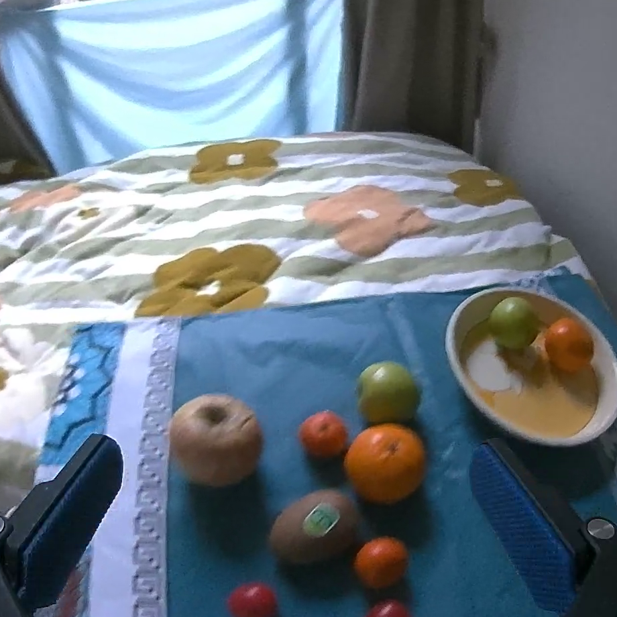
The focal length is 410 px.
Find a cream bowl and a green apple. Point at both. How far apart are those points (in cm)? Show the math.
Cream bowl: pixel (473, 312), depth ~ 40.7 cm
Green apple: pixel (387, 393), depth ~ 31.7 cm
Offset in the image plane ~ 13.2 cm
Depth offset = 40.7 - 31.7 = 9.0 cm
Distance = sqrt(offset in the image plane**2 + depth offset**2) = sqrt(13.2**2 + 9.0**2) = 16.0 cm
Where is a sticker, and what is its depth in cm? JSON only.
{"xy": [324, 518], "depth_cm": 25.3}
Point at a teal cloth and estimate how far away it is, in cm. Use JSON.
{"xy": [462, 602], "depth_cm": 22.8}
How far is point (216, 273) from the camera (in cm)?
79.0
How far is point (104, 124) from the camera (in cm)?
133.4
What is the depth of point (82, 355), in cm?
40.2
